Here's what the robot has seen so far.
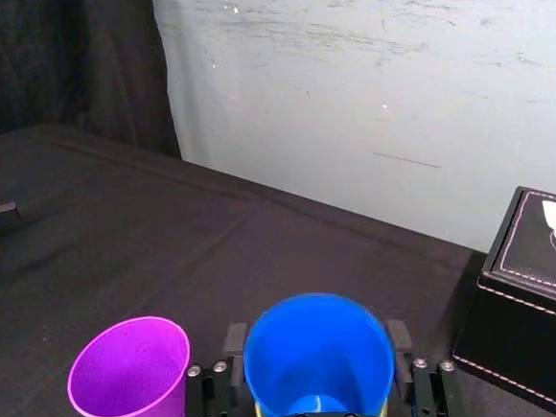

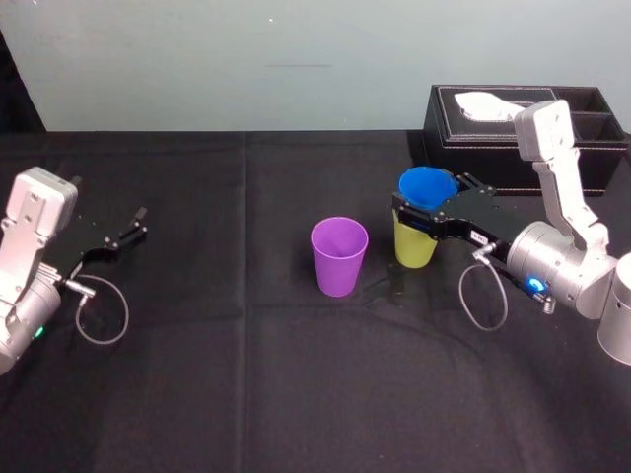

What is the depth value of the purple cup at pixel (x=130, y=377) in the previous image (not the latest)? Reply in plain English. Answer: The purple cup at pixel (x=130, y=377) in the previous image (not the latest) is at a depth of 24.3 cm.
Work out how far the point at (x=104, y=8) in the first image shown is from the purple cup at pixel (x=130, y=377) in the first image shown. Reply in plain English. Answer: Straight-line distance, the point at (x=104, y=8) in the first image shown to the purple cup at pixel (x=130, y=377) in the first image shown: 75.8 cm.
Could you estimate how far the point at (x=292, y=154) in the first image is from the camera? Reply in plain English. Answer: Seen from the camera, the point at (x=292, y=154) in the first image lies at a depth of 82.0 cm.
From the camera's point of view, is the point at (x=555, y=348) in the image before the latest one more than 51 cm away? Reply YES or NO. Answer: NO
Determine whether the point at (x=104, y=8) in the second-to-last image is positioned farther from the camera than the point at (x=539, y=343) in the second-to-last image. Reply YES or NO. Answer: YES
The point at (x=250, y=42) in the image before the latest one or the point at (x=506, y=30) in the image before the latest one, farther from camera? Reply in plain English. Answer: In terms of distance to the camera, between the point at (x=250, y=42) in the image before the latest one and the point at (x=506, y=30) in the image before the latest one the larger belongs to the point at (x=250, y=42) in the image before the latest one.
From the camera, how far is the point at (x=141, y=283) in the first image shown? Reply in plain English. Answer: The distance from the camera to the point at (x=141, y=283) in the first image shown is 37.7 cm.
